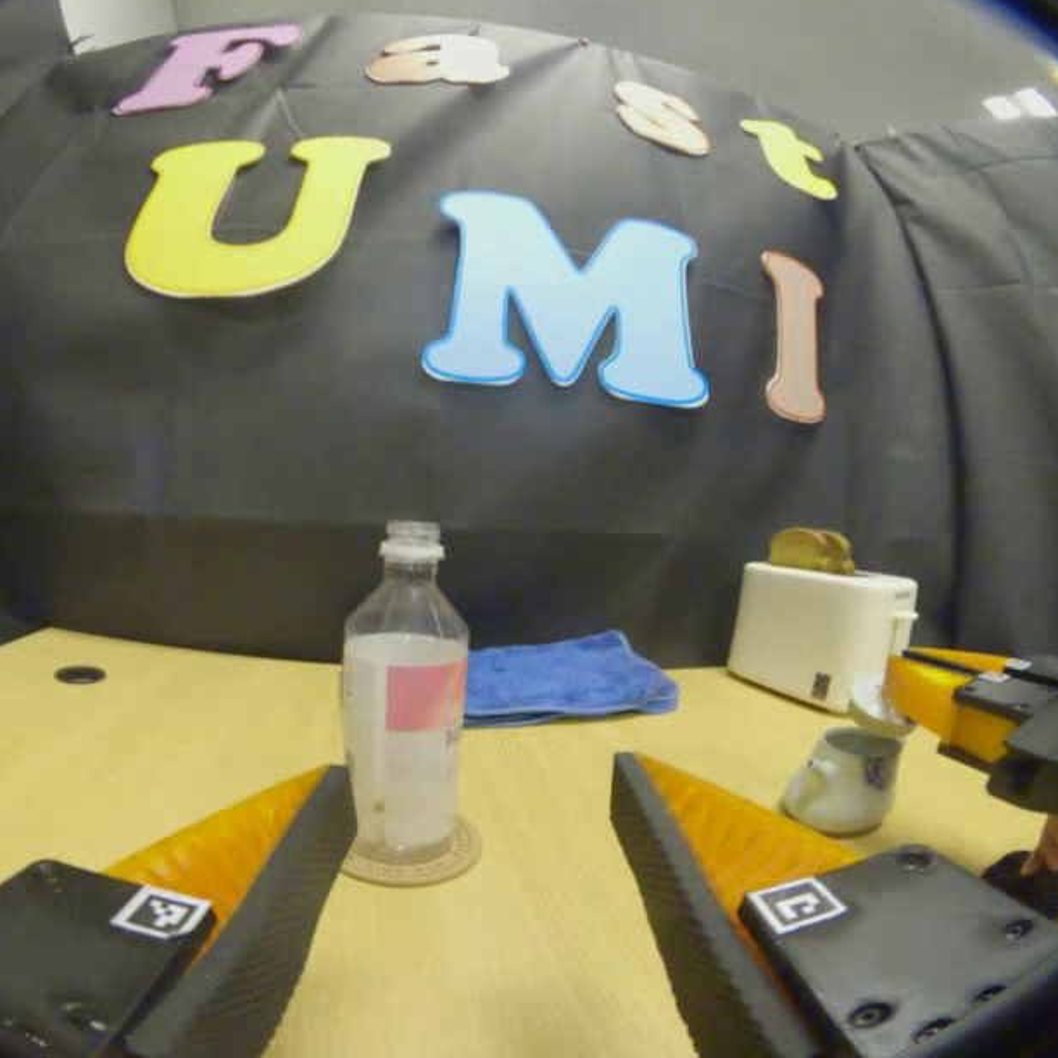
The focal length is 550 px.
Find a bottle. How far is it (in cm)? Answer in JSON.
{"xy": [403, 629], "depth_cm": 23.9}
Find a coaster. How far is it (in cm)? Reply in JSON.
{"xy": [394, 875], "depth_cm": 23.3}
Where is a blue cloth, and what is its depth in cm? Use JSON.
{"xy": [585, 677], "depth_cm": 56.5}
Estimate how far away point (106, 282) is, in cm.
54.5
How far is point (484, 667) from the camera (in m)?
0.581
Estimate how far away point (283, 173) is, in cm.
57.8
